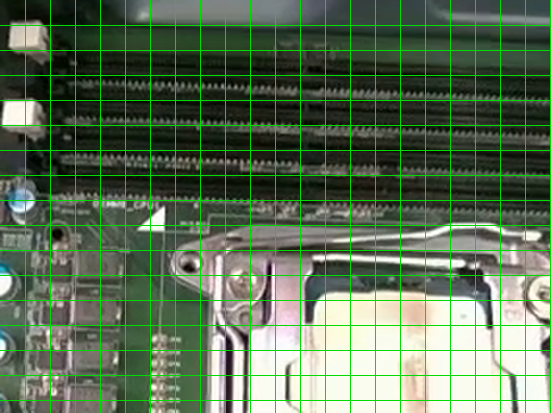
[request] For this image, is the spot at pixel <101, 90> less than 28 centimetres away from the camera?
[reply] yes
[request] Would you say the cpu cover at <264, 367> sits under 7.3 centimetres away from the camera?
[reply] no
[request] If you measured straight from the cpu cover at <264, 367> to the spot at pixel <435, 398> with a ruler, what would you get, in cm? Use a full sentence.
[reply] Between the cpu cover at <264, 367> and the spot at pixel <435, 398>, the distance is 3.7 centimetres.
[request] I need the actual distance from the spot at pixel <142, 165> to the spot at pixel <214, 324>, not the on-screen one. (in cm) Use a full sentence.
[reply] The 3D distance between the spot at pixel <142, 165> and the spot at pixel <214, 324> comes to 4.2 centimetres.
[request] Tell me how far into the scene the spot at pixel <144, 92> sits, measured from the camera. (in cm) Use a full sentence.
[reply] The spot at pixel <144, 92> appears at a camera distance of 19.0 centimetres.
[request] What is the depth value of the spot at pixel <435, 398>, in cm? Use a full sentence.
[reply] The estimated depth of the spot at pixel <435, 398> from the camera is 17.6 centimetres.
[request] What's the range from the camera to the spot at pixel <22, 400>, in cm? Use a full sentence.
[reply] Seen from the camera, the spot at pixel <22, 400> lies at a depth of 16.8 centimetres.
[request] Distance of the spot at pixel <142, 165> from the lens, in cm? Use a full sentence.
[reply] The spot at pixel <142, 165> has a depth from the camera of 18.6 centimetres.
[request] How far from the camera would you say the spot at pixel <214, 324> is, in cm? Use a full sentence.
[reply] The spot at pixel <214, 324> is at a depth of 17.6 centimetres.
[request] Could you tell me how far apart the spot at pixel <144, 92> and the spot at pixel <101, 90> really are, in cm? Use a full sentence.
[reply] As the crow flies, the spot at pixel <144, 92> to the spot at pixel <101, 90> is 1.1 centimetres.
